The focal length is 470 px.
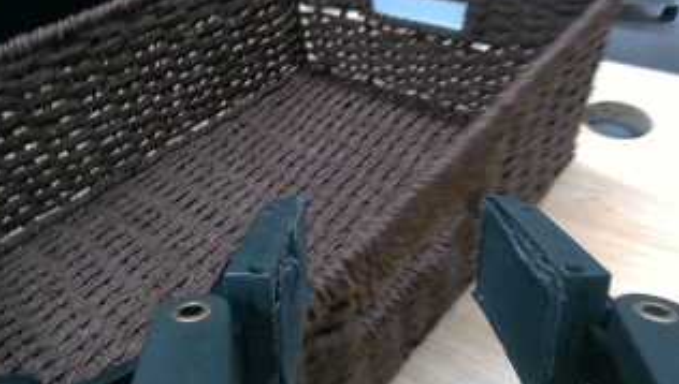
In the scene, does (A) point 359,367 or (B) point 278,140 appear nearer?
(A) point 359,367

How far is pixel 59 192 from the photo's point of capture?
32.8cm

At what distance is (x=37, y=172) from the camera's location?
12.40 inches

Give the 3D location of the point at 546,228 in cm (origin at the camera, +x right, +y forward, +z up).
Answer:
(3.8, 8.4, -0.7)

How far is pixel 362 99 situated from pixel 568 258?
13.02 inches

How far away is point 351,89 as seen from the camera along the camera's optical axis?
404mm

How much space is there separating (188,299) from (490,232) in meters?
0.060

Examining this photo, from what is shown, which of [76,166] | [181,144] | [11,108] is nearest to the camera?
[11,108]

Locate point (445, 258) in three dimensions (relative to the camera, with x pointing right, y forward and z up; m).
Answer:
(0.049, 0.213, -0.031)

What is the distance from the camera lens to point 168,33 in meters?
0.343

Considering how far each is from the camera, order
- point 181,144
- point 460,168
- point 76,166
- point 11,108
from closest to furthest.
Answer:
point 460,168
point 11,108
point 76,166
point 181,144

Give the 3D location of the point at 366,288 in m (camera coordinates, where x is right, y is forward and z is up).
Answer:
(0.009, 0.156, -0.032)

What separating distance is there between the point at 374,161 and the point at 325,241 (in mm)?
76

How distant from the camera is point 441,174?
6.51 inches

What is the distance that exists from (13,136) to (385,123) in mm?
249

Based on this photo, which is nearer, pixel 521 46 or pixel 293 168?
pixel 521 46

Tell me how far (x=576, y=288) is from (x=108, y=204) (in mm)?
333

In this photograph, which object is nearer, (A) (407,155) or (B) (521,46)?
(B) (521,46)

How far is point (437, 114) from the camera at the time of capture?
0.361m

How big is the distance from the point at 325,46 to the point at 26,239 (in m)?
0.271

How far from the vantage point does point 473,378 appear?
0.222 metres

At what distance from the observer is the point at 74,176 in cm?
33.2

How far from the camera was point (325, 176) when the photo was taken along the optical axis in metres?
0.328
